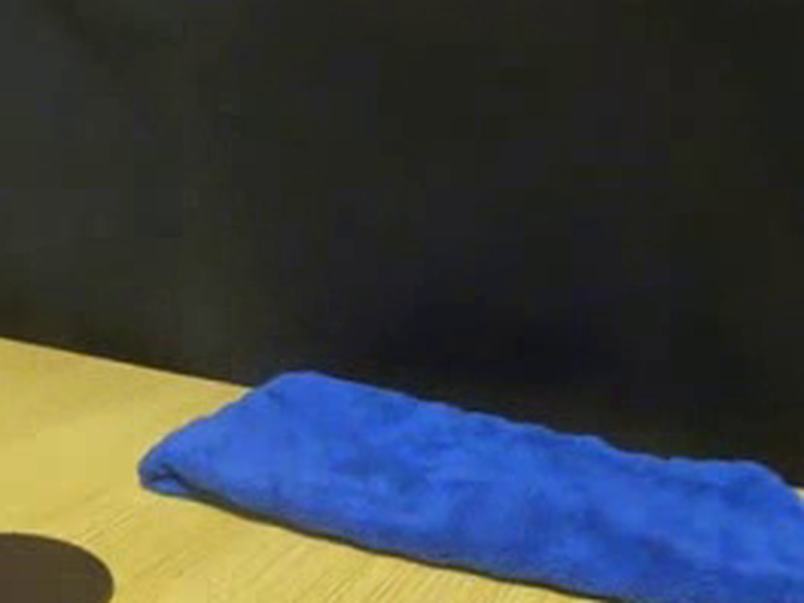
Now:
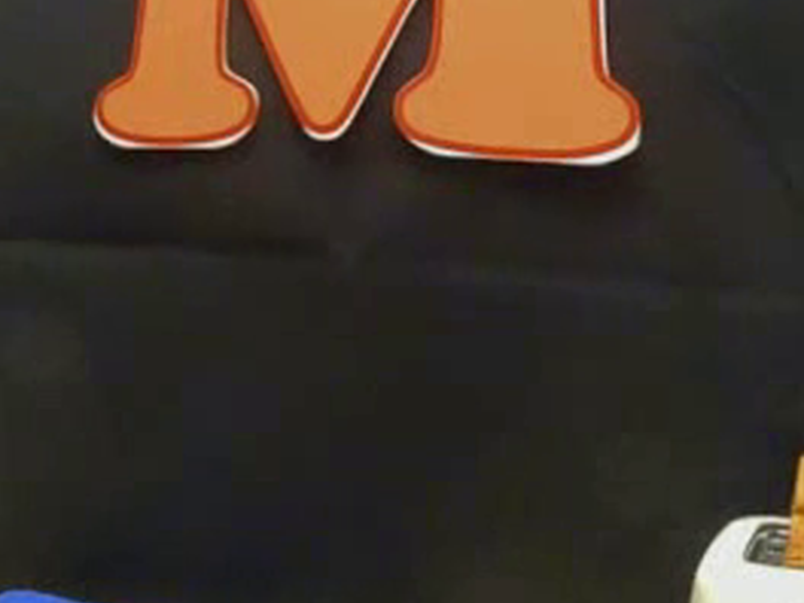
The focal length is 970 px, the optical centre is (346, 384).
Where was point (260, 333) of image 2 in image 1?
[637, 68]
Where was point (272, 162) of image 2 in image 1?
out of view
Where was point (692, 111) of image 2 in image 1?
out of view
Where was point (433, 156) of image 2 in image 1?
out of view
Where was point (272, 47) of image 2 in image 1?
out of view
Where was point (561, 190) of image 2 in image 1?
out of view
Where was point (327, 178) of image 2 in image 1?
out of view
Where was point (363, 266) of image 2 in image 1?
out of view
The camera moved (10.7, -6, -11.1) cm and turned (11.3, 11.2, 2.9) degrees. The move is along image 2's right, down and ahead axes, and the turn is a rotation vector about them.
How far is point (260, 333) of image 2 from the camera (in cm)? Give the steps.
In image 1: (637, 68)
Lens distortion: too large to triangulate
Depth: about 64.2 cm
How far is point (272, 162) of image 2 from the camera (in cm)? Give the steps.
In image 1: out of view, so can't triangulate
Depth: about 62.6 cm
